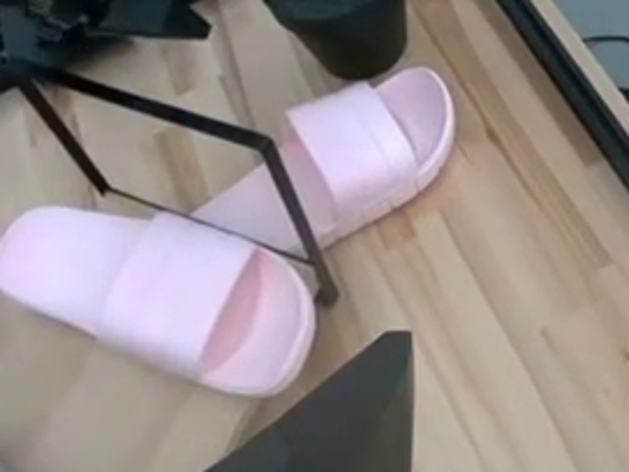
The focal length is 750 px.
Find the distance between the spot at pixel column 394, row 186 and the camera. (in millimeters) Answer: Approximately 561mm.
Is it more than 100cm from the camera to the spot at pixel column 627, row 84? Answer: Yes
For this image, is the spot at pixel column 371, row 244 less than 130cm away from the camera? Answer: Yes
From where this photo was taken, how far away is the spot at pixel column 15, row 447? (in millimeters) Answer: 554mm.
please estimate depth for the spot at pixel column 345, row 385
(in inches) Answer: I'd say 3.4in.
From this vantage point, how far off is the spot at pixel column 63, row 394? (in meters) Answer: About 0.560m.
